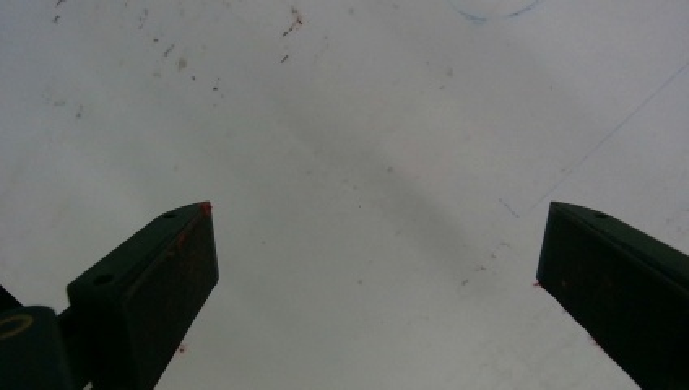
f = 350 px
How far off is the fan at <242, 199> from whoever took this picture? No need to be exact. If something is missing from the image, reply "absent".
absent
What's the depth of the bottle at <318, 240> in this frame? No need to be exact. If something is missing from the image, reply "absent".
absent
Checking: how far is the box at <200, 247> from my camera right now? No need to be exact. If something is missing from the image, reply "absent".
absent
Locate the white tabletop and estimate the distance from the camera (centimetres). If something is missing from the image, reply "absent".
<350, 138>, 26 cm
